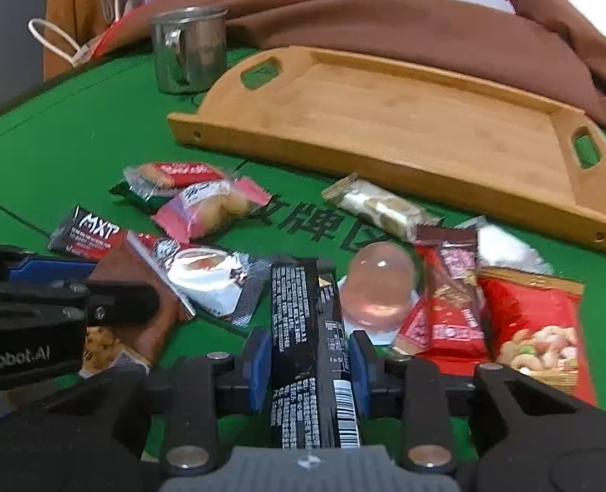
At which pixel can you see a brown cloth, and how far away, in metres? x=427, y=29, 0.521 m
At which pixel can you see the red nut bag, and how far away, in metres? x=535, y=323, 0.158 m
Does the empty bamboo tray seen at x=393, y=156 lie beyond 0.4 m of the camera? no
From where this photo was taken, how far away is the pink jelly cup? Around 0.189 m.
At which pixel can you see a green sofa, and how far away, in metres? This image doesn't seem to have a green sofa in it.
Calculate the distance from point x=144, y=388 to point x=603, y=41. My estimate is 0.743 m.
